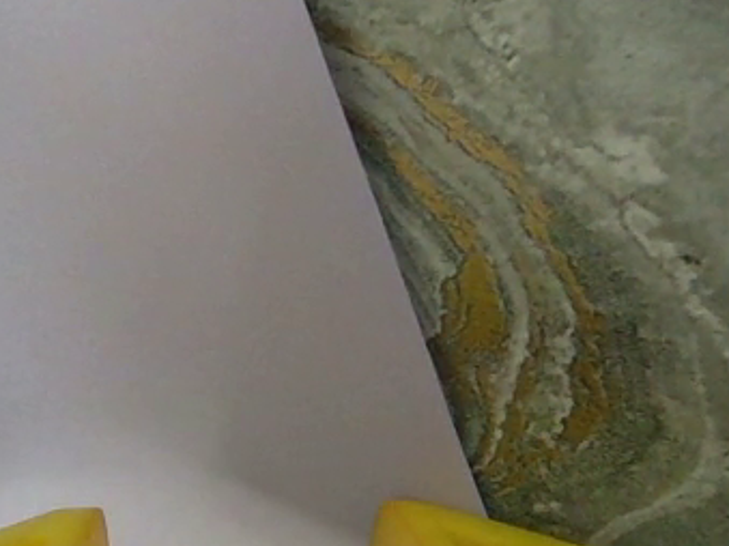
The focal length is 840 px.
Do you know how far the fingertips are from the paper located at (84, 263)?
about 1.6in

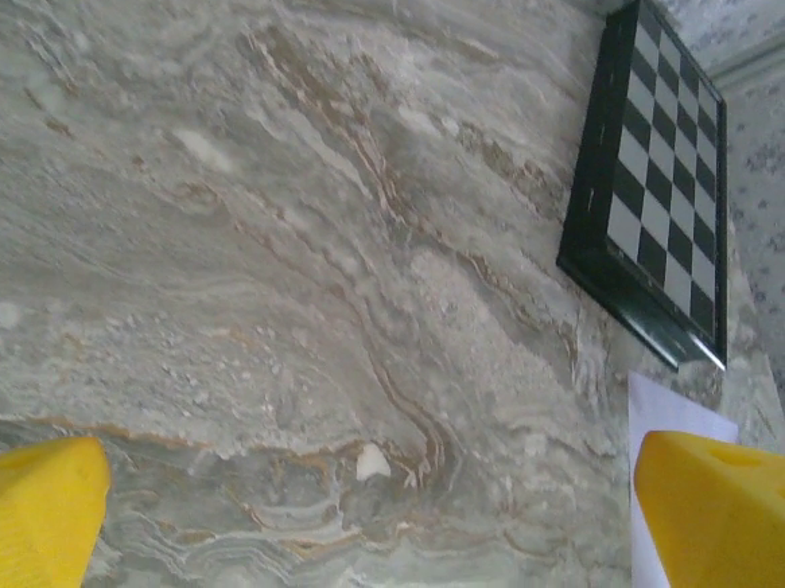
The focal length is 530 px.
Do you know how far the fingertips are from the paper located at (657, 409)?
about 17.3in

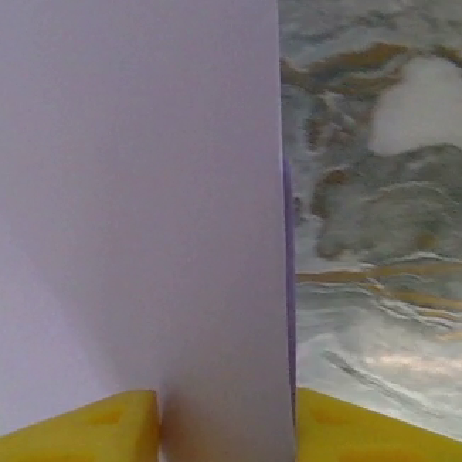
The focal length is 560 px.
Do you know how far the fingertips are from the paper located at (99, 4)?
about 3.2in

